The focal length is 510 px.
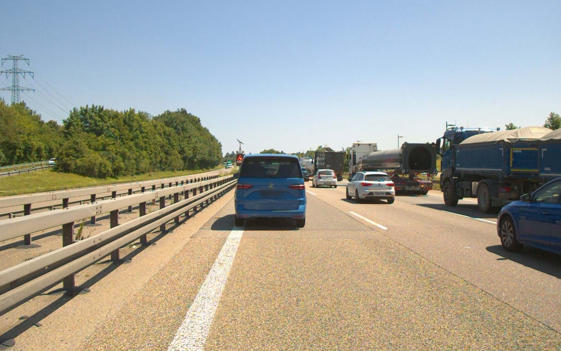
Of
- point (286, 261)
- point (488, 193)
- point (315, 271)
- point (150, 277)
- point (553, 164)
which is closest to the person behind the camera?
point (150, 277)

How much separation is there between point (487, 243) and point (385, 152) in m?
27.4

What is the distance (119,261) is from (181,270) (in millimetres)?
1185

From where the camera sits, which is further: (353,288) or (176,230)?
(176,230)

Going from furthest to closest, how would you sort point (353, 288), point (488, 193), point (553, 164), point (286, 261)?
1. point (488, 193)
2. point (553, 164)
3. point (286, 261)
4. point (353, 288)

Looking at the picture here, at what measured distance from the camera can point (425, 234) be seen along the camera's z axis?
12216 millimetres

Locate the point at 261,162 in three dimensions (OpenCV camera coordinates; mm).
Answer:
(-491, -313, 13024)

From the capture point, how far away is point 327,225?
13.7m

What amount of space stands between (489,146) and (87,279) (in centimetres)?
1559

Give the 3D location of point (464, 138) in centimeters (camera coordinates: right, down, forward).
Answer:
(785, -150, 2195)

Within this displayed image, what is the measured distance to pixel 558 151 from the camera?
47.1 feet

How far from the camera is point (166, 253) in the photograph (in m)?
9.29

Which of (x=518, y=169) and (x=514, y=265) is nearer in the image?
(x=514, y=265)

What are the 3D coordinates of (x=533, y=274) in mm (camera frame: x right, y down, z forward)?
(3718, 1388, 7611)

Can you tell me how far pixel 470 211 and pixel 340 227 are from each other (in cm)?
768

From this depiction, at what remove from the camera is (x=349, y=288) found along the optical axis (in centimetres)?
667

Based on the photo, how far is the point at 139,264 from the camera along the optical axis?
824cm

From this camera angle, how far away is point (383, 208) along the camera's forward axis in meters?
20.2

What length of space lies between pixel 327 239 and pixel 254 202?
7.79ft

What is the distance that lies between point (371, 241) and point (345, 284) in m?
4.22

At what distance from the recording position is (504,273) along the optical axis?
7.71m

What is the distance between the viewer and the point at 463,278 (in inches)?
289

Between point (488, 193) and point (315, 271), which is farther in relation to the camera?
point (488, 193)
